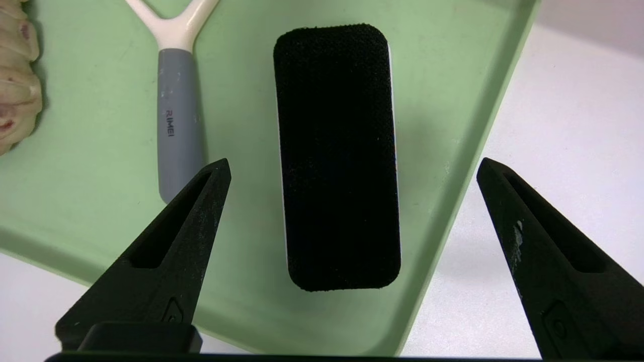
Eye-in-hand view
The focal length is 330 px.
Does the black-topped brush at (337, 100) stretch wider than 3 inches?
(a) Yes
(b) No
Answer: (b)
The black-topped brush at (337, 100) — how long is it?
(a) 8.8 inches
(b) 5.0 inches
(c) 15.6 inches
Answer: (b)
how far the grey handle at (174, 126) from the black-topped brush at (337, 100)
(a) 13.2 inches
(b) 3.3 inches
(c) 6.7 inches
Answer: (b)
